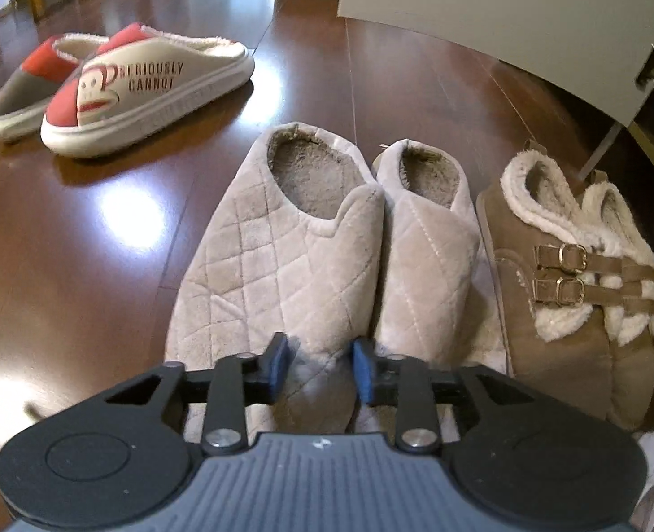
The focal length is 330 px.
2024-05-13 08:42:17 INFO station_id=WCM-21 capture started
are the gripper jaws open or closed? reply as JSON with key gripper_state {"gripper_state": "open"}
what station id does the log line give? WCM-21
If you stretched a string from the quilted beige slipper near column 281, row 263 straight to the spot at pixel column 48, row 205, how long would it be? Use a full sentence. The estimated distance from the spot at pixel column 48, row 205 to the quilted beige slipper near column 281, row 263 is 0.245 m.
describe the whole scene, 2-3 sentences The camera looks down at a glossy reddish-brown floor with three kinds of slippers on it. Beige quilted ones are in the middle, brown ones with fluffy lining and buckled straps are on the right, and red and light-coloured ones with a printed face and text are at the upper left. A black gripper with blue tips reaches in from the bottom, and a pale panel is visible at the top right.
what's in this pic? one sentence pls Several pairs of slippers sit on a shiny dark brown floor, with a black and blue gripper at the bottom of the frame.
